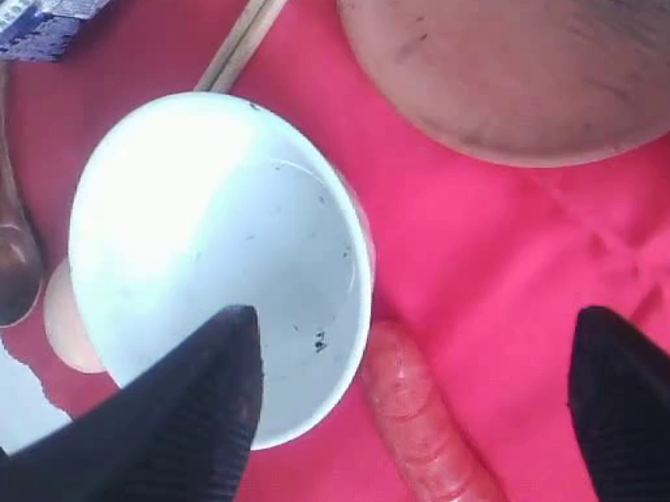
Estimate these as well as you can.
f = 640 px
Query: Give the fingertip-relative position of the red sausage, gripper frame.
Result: 7 millimetres right, then 106 millimetres down, then 82 millimetres forward.
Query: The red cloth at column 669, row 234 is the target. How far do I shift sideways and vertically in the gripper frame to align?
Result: 86 millimetres right, then 22 millimetres down.
